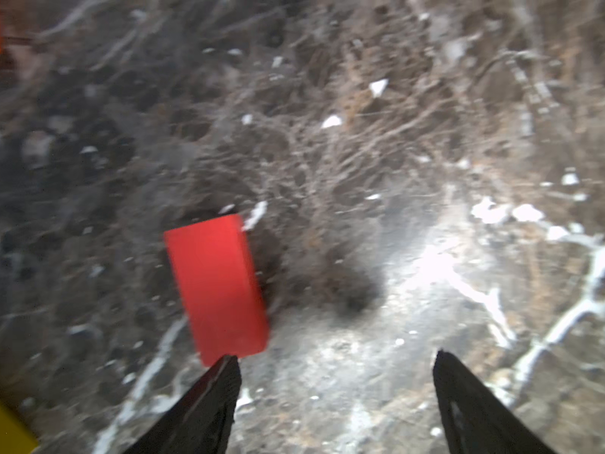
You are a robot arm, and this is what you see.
The gripper is lined up with the red block near (209, 252) once it moves 5.4 cm to the left and 2.6 cm up.
Only counting the approach direction, the red block near (209, 252) is forward of the fingertip plane by 3.1 cm.
